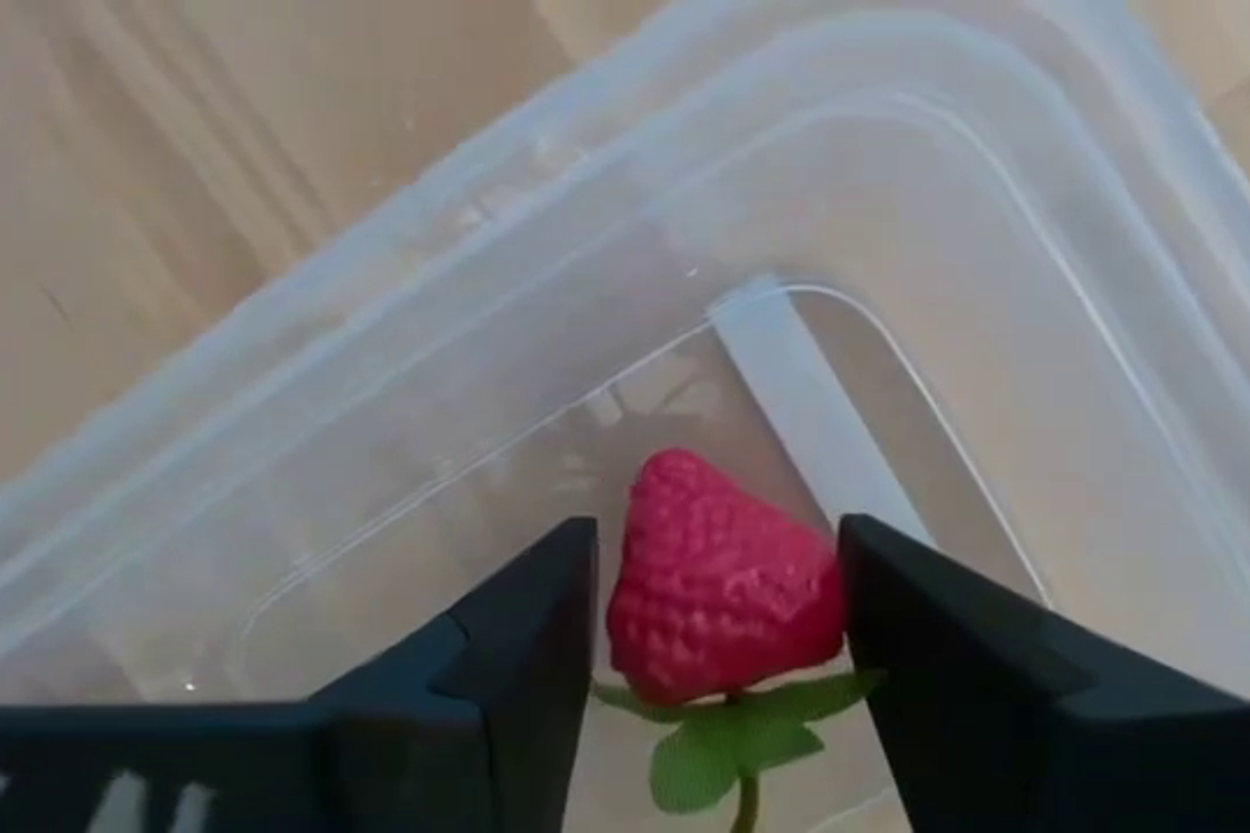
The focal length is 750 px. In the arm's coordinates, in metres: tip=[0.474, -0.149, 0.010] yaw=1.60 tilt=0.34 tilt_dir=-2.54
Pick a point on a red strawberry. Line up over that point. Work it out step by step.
Red strawberry: pixel (725, 616)
Spot straight below the gripper: (720, 550)
Error right in the image ~ 0.003 m
Error up in the image ~ -0.004 m
Image right, in the arm's axes = (cos(yaw), sin(yaw)) = (cos(1.60), sin(1.60)) = (-0.029, 1.000)
Image up, in the arm's axes = (-sin(yaw), cos(yaw)) = (-1.000, -0.029)
Move = error right * image right + error up * image up = 0.003 * (-0.029, 1.000) + (-0.004) * (-1.000, -0.029) = (0.004, 0.003) m
New position = tip + move = (0.474, -0.149) + (0.004, 0.003) = (0.478, -0.146) m
Distance to move = sqrt(0.004**2 + 0.003**2) = 0.005 m
Lined up before the move (within 0.02 m)? 0.005 < 0.02, so yes
